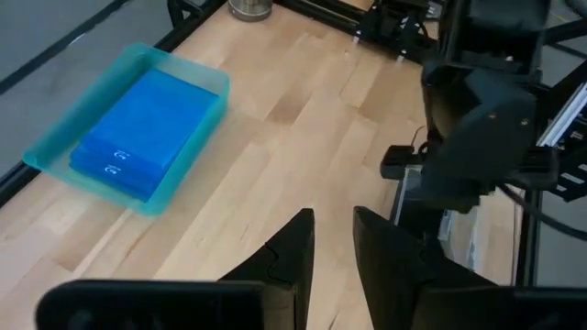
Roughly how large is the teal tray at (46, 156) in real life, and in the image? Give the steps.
Actual size ≈ 25.4 cm
Edges: (89, 190), (173, 56)
Size in pixels = √((173 - 89)² + (190 - 56)²) = 158 px
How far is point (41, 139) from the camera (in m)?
0.416
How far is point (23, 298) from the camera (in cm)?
36.7
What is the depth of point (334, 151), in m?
0.528
